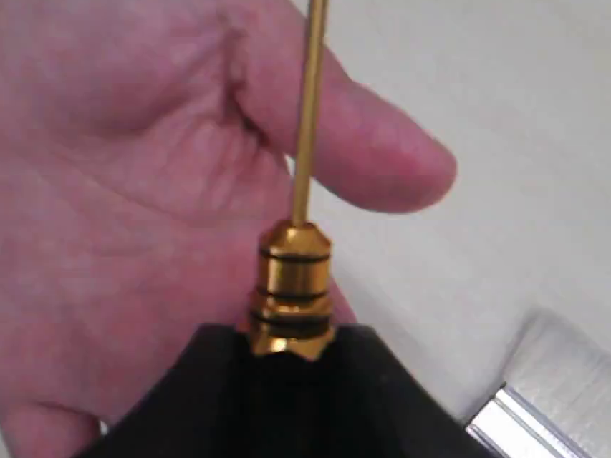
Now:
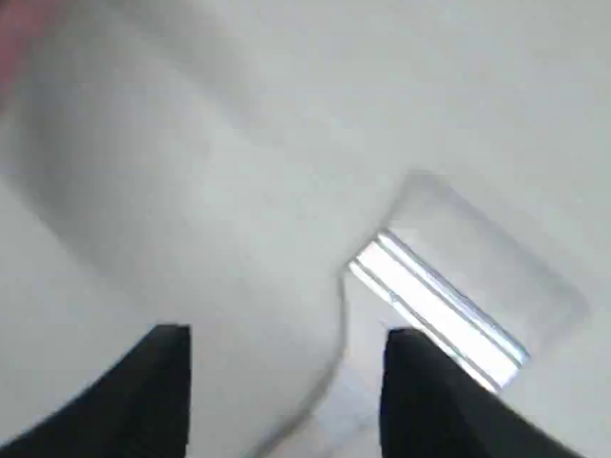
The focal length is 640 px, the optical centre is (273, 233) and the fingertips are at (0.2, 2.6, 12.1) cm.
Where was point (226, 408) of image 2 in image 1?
out of view
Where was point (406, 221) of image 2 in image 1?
[531, 376]
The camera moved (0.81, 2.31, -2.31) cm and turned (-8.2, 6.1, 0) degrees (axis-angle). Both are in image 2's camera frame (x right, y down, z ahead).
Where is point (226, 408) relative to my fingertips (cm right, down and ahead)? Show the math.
Same point in image 1: out of view, so can't triangulate
Depth ≈ 31.6 cm
Right of the camera = (x − centre x) × depth ÷ focal length = (226 − 273) × 31.6 ÷ 640 = -2.3 cm
Down from the camera = (y − centre y) × depth ÷ focal length = (408 − 233) × 31.6 ÷ 640 = 8.6 cm
Offset = (right, down, depth) − fingertips = (-2.3, 8.6, 31.6) − (0.2, 2.6, 12.1) = (-2.5, 6.0, 19.5) cm
If I closed now, would that point be between the fingertips? no
